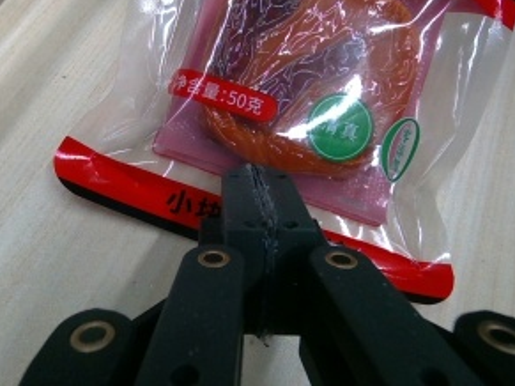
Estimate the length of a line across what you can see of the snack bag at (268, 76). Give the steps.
Physical size: about 12.5 cm
Endpoints: (124, 39), (473, 129)
Size in the image = sqrt((473 - 124)^2 + (129 - 39)^2) = 360 px
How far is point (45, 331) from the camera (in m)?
0.098
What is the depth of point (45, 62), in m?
0.124
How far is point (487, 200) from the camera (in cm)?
12.5
